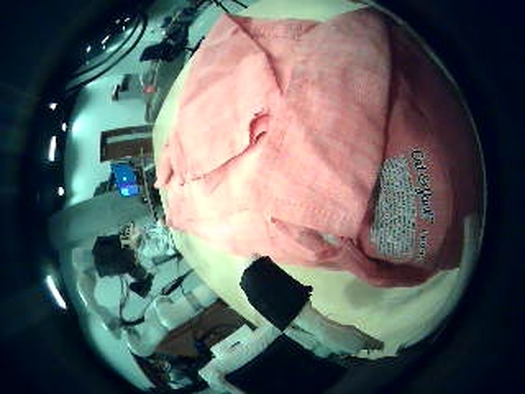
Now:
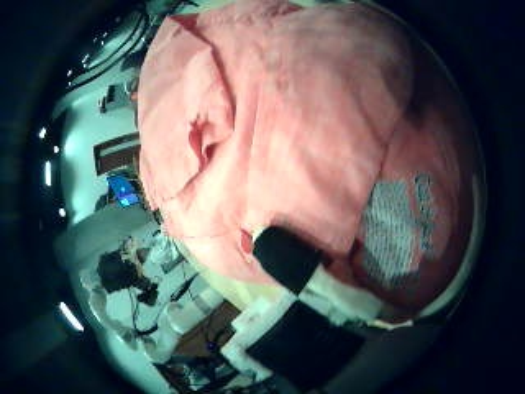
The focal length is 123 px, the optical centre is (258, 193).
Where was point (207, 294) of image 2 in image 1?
[200, 292]
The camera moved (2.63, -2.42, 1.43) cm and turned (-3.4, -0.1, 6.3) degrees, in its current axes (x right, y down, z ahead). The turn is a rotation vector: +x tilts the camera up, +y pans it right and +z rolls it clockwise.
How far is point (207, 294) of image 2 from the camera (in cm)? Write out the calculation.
Same point in image 1: (200, 292)
Lens distortion: too large to triangulate
Depth by eye ~ 42.5 cm
